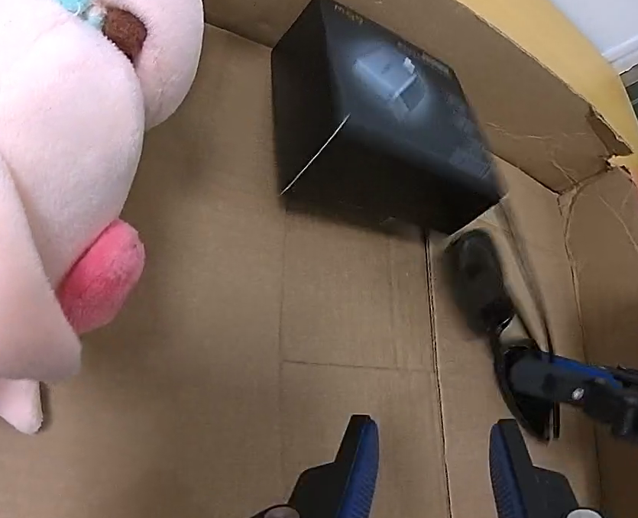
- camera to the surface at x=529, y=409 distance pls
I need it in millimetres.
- ~240 mm
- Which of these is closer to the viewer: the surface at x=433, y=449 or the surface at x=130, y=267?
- The surface at x=130, y=267
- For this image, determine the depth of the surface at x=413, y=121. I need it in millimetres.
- ~197 mm
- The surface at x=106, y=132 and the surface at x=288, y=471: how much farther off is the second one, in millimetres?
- ~76 mm
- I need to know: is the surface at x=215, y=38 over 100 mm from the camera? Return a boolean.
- True
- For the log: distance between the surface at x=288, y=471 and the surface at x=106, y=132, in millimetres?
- ~134 mm
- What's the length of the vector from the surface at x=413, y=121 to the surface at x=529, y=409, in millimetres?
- ~172 mm
